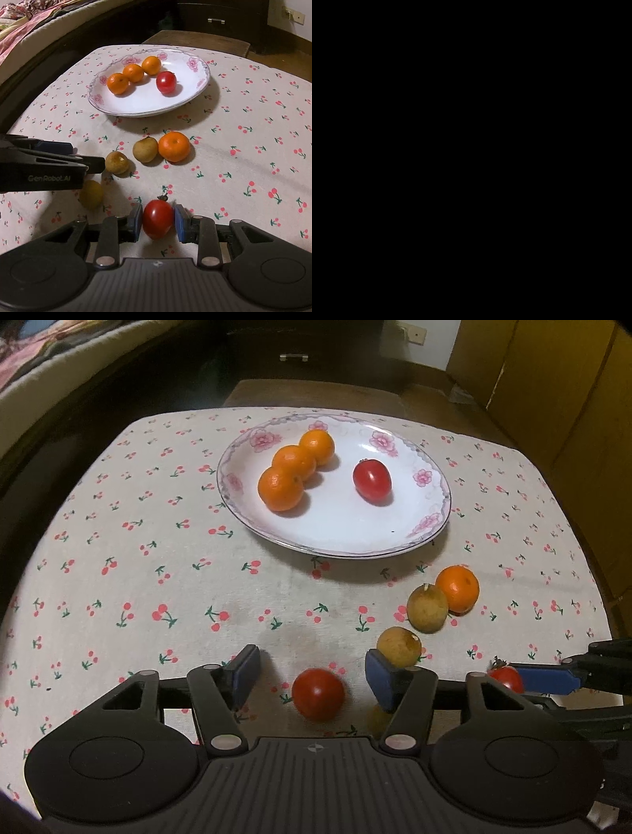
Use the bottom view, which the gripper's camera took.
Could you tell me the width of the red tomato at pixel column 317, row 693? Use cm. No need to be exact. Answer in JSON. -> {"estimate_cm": 3}
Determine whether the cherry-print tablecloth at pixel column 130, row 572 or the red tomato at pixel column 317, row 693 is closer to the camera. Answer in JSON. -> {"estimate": "red tomato"}
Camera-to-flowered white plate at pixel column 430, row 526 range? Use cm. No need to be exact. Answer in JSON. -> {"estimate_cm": 20}
